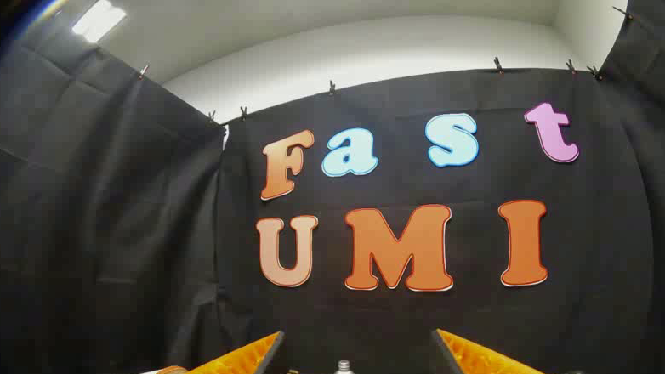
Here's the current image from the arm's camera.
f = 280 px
the spot at pixel (x=341, y=205) to the spot at pixel (x=420, y=155) dist (m) ... 0.358
3D distance between the spot at pixel (x=424, y=200) and the spot at pixel (x=320, y=42) (m) ... 1.706
depth at the spot at pixel (x=424, y=200) (m) ... 0.899
dist the spot at pixel (x=335, y=191) to the spot at pixel (x=230, y=342) (m) ... 0.931
which nearer the spot at pixel (x=221, y=75) or the spot at pixel (x=420, y=155) ... spot at pixel (x=420, y=155)
